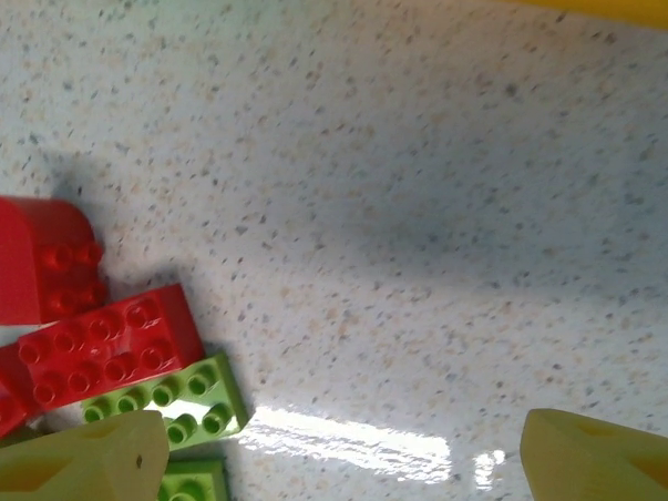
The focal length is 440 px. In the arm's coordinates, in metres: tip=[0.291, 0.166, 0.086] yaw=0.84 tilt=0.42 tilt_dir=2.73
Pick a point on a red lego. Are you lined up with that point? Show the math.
Red lego: at (44, 254)
Going straight down, the gripper lands at: (368, 349)
Gap right in the picture ≈ -0.113 m
Gap up in the picture ≈ 0.037 m
Picture right, in the arm's axes = (cos(yaw), sin(yaw)) = (cos(0.84), sin(0.84)) = (0.667, 0.745)
Picture up, in the arm's axes = (-sin(yaw), cos(yaw)) = (-0.745, 0.667)
Move = gap right · picture right + gap up · picture up = -0.113 · (0.667, 0.745) + 0.037 · (-0.745, 0.667) = (-0.103, -0.060) m
Target = tip + move = (0.291, 0.166) + (-0.103, -0.060) = (0.188, 0.106) m
Length of the move = √((-0.103)² + (-0.060)²) = 0.119 m
Lined up (within 0.02 m)? 0.119 ≥ 0.02, so no
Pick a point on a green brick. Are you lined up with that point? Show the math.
Green brick: at (197, 399)
Going straight down, the gripper lands at: (368, 349)
Gap right in the picture ≈ -0.066 m
Gap up in the picture ≈ -0.020 m
Picture right, in the arm's axes = (cos(yaw), sin(yaw)) = (cos(0.84), sin(0.84)) = (0.667, 0.745)
Picture up, in the arm's axes = (-sin(yaw), cos(yaw)) = (-0.745, 0.667)
Move = gap right · picture right + gap up · picture up = -0.066 · (0.667, 0.745) + (-0.020) · (-0.745, 0.667) = (-0.029, -0.063) m
Target = tip + move = (0.291, 0.166) + (-0.029, -0.063) = (0.262, 0.103) m
Length of the move = √((-0.029)² + (-0.063)²) = 0.069 m
Lined up (within 0.02 m)? 0.069 ≥ 0.02, so no
